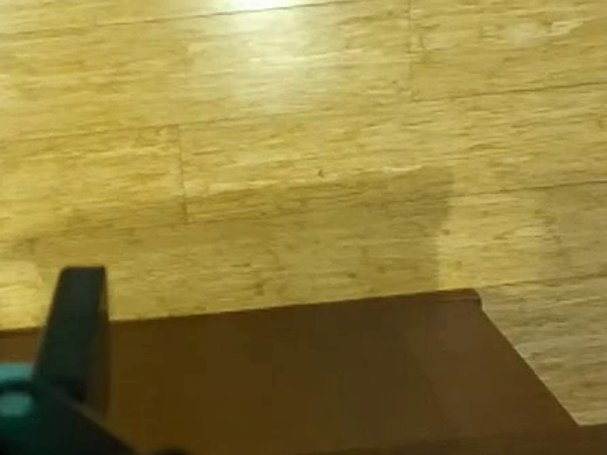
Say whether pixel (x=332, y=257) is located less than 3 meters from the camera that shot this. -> yep
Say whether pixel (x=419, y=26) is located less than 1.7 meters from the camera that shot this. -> yep
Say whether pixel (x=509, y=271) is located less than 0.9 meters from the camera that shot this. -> nope
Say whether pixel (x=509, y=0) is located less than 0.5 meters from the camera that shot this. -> nope
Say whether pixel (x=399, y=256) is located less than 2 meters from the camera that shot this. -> yep
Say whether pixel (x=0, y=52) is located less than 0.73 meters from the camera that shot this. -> nope
